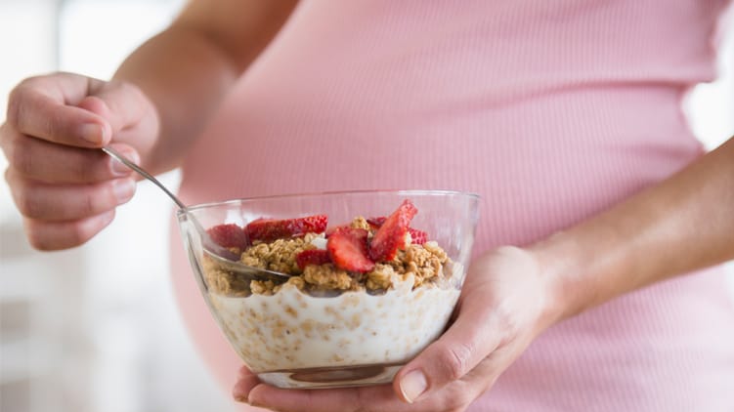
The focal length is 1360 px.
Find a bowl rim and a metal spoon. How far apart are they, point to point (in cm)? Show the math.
Bowl rim: at (337, 192), depth: about 63.5 cm
Metal spoon: at (202, 232), depth: about 64.3 cm
Offset in the image plane: about 6.7 cm
Depth offset = 64.3 - 63.5 = 0.8 cm
Total distance = sqrt(offset in the image plane^2 + depth offset^2) = sqrt(6.7^2 + 0.8^2) = 6.7 cm
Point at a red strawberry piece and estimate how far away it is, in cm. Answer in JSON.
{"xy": [284, 227], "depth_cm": 63.0}
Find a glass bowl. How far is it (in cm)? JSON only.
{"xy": [335, 293], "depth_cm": 60.6}
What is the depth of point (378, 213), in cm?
64.0
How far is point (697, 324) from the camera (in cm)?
75.7
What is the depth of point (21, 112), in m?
0.665
